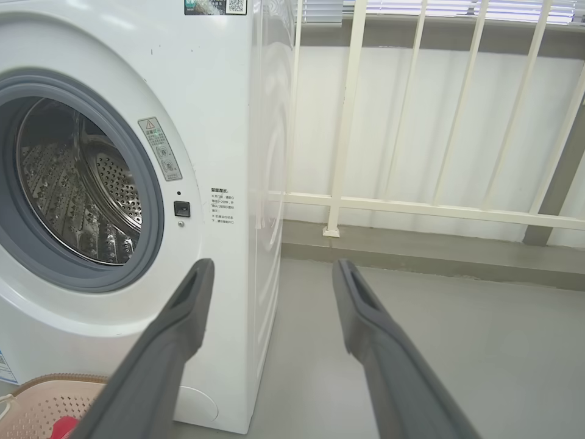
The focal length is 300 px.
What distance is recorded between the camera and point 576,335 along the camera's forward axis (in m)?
0.937

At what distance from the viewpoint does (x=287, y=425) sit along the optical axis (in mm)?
598

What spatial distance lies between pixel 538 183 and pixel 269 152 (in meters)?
1.356

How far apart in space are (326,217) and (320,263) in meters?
0.262

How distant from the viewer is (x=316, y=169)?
4.253ft

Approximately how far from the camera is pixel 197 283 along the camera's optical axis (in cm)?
8.5

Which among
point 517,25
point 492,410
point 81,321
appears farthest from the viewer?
point 517,25

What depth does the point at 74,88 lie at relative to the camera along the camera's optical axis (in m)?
0.349

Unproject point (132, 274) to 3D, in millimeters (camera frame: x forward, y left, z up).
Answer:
(455, 256, -89)

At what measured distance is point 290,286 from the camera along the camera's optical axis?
1.058 meters

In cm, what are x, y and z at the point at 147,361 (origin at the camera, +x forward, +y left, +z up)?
(6.0, 3.0, -3.0)

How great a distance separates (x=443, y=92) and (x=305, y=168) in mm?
593

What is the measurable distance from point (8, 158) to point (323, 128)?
1026mm

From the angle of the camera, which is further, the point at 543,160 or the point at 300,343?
the point at 543,160

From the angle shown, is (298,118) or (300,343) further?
(298,118)

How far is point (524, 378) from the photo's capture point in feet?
2.546

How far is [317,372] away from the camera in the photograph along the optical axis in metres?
0.729

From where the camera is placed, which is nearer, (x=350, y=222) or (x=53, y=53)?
(x=53, y=53)

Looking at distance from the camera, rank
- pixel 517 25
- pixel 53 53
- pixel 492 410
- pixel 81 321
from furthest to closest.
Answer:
pixel 517 25 > pixel 492 410 > pixel 81 321 > pixel 53 53

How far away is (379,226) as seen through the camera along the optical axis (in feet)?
4.848

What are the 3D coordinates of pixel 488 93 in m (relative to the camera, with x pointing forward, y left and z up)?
(1.186, -0.742, 0.478)

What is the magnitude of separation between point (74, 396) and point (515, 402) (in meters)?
0.936

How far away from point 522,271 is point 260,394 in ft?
3.836
